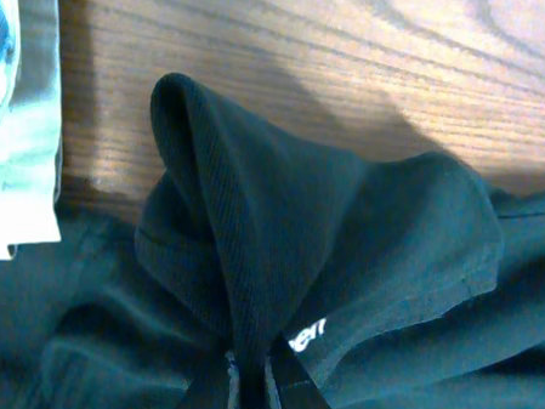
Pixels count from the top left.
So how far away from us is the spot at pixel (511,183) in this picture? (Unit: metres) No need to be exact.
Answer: 0.26 metres
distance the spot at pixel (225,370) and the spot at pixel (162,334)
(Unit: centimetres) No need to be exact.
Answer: 13 centimetres
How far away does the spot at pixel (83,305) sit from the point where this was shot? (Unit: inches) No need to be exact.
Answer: 7 inches
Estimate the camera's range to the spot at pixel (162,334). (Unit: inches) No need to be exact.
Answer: 7 inches
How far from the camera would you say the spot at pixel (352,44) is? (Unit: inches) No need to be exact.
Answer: 9 inches
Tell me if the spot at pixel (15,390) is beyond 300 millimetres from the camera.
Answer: nope
